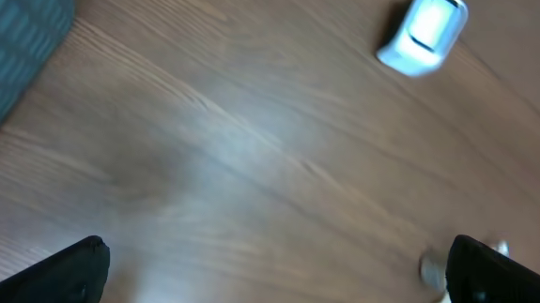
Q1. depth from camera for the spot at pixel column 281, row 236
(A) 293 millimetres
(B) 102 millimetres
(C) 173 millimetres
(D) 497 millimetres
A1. D

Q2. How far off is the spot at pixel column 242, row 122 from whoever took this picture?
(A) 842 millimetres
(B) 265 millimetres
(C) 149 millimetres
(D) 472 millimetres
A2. D

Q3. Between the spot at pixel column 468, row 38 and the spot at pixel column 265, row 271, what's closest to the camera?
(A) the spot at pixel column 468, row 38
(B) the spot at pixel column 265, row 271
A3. B

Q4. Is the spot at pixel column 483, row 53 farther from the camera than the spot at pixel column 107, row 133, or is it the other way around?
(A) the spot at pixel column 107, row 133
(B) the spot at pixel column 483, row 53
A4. B

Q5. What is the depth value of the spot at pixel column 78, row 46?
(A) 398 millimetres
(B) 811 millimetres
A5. A

